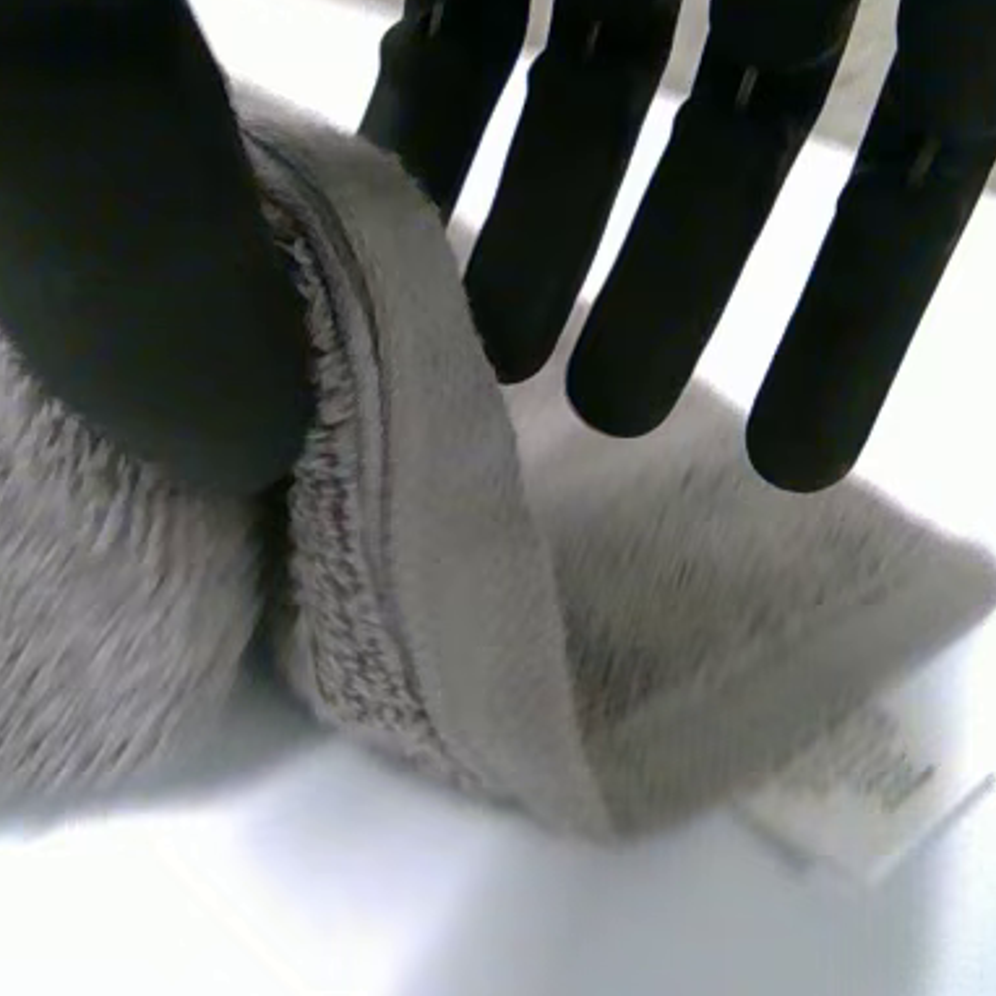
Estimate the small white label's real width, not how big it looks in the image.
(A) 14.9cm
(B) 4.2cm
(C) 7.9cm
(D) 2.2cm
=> (D) 2.2cm
